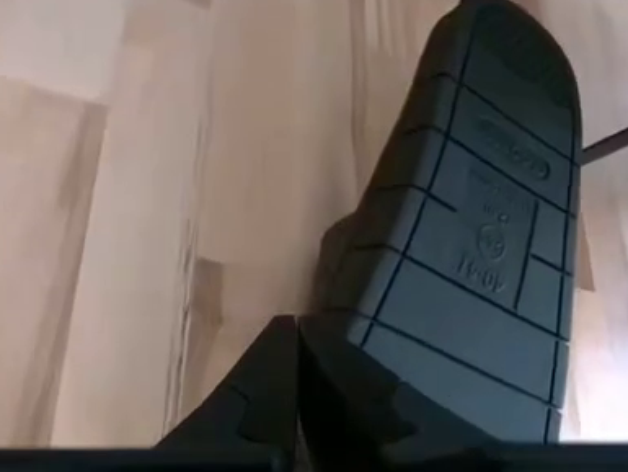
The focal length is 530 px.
Input: Pick the nearer of the spot at pixel 537,90 and the spot at pixel 41,133.
[A] the spot at pixel 41,133
[B] the spot at pixel 537,90
Output: A
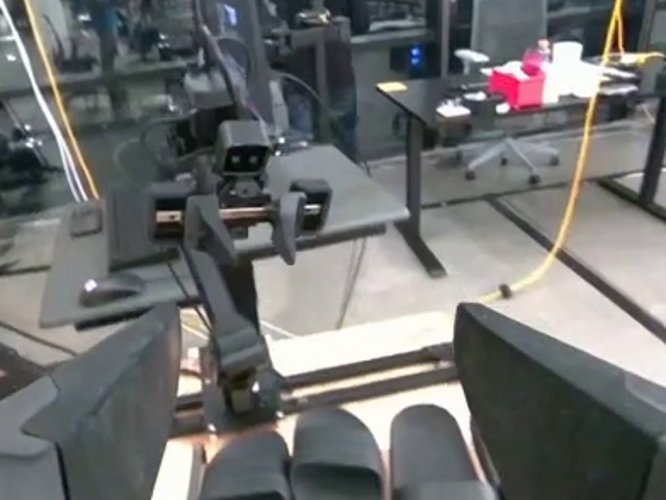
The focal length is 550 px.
Input: Pick the nearer of the spot at pixel 401,274 and the spot at pixel 118,2.
[A] the spot at pixel 118,2
[B] the spot at pixel 401,274
Output: B
